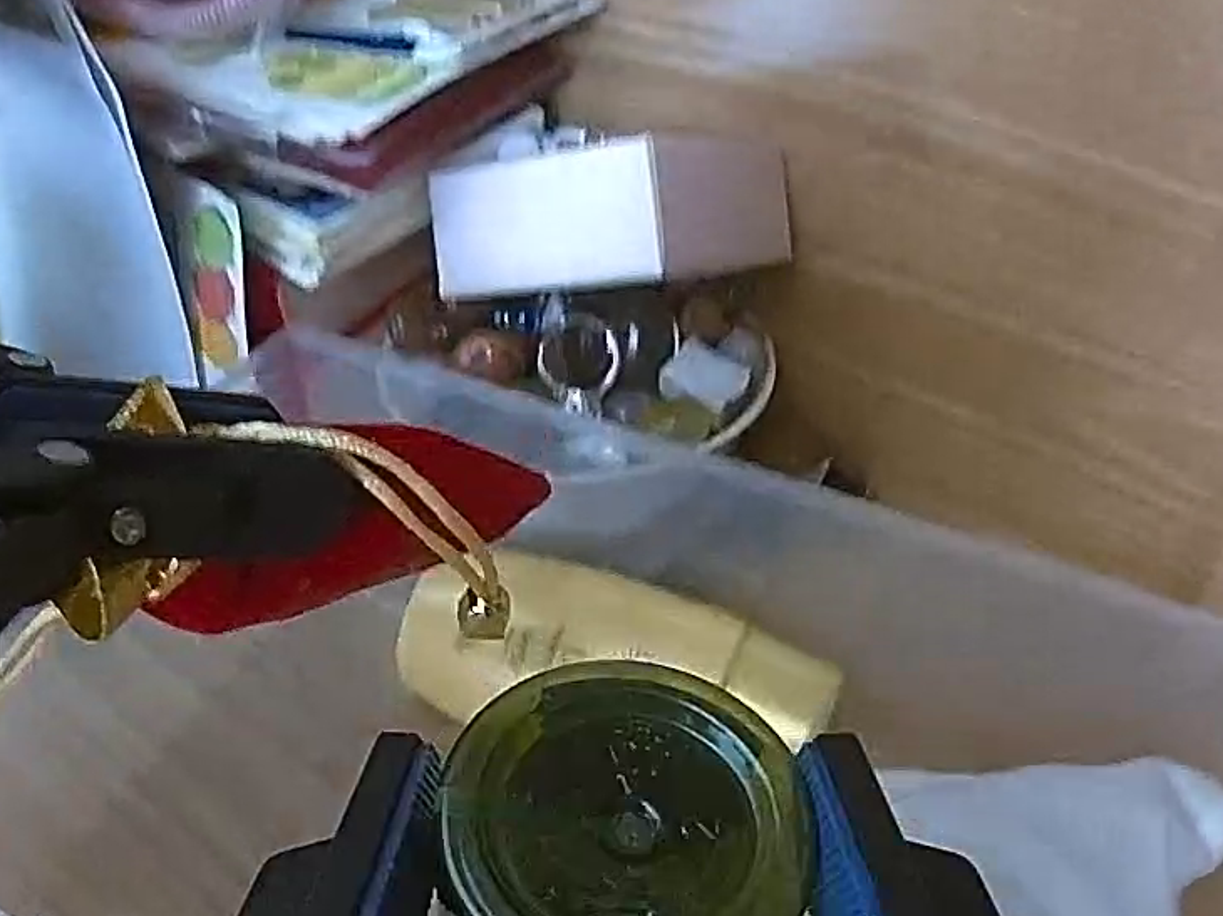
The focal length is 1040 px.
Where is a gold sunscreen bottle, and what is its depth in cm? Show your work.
Position in the image: (573, 612)
Edges: (400, 630), (823, 661)
Size in the image = √((823 − 400)² + (661 − 630)²) = 424 px
Physical size ≈ 9.9 cm
Depth = focal length × physical size ÷ size in the image = 1040 × 9.9 ÷ 424 = 24.3 cm
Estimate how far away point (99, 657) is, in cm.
26.8
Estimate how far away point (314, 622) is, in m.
0.281
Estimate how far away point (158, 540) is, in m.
0.137
